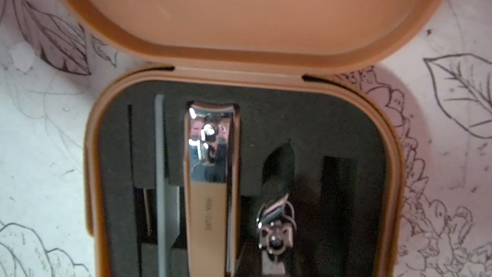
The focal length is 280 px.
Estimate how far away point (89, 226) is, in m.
0.105
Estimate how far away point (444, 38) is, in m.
0.095
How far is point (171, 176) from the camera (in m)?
0.099
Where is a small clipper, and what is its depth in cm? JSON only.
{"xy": [211, 160], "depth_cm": 9.2}
